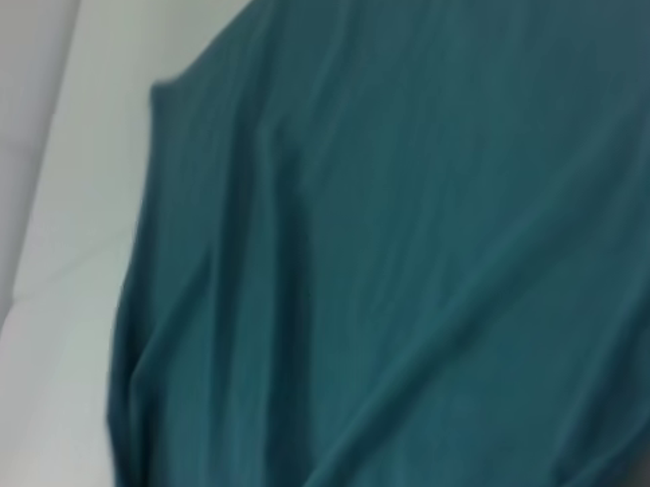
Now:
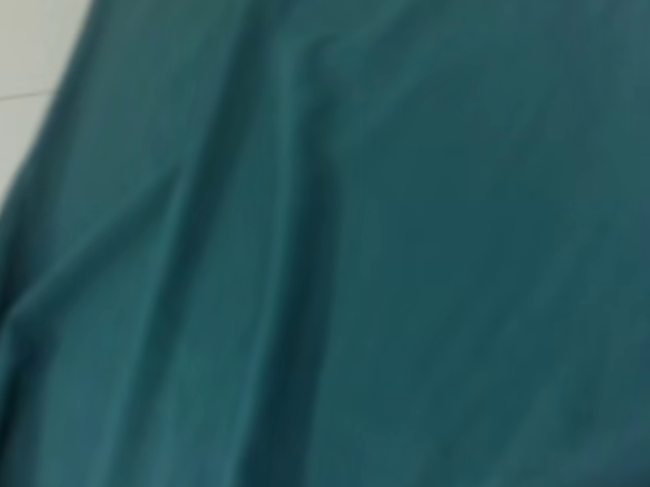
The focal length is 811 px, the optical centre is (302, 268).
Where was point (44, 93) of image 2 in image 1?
[132, 223]
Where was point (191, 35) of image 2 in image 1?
[209, 148]
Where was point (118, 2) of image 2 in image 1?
[164, 142]
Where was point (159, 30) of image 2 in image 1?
[190, 152]
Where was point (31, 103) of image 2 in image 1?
[125, 234]
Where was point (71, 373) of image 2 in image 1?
[178, 400]
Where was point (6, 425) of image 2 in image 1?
[146, 449]
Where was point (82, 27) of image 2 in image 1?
[145, 169]
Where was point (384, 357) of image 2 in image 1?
[344, 312]
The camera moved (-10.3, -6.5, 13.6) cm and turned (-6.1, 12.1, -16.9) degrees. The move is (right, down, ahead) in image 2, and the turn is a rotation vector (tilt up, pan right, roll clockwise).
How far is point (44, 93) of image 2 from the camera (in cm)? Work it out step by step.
Match in image 1: (132, 223)
Lens distortion: small
Corrected for the turn = (132, 223) rotated by (6.1, -12.1, 16.9) degrees = (-24, 52)
Shift in x = -24 − 44 = -68 px
Pixels from centre = -24 − 302 = -326 px
Depth = (focal length × move right − pixels from centre × move ahead) / shift = (811 × (-10.3) − (-326) × 13.6) / (-68) = (-8353.3 − (-4433.6)) / (-68) = -3919.7 / (-68) = 57.6 cm
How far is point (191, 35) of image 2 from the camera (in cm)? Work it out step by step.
Match in image 1: (209, 148)
Lens distortion: small
Corrected for the turn = (209, 148) rotated by (6.1, -12.1, 16.9) degrees = (82, 2)
Shift in x = 82 − 191 = -109 px
Pixels from centre = 82 − 302 = -220 px
Depth = (focal length × move right − pixels from centre × move ahead) / shift = (811 × (-10.3) − (-220) × 13.6) / (-109) = (-8353.3 − (-2992)) / (-109) = -5361.3 / (-109) = 49.2 cm
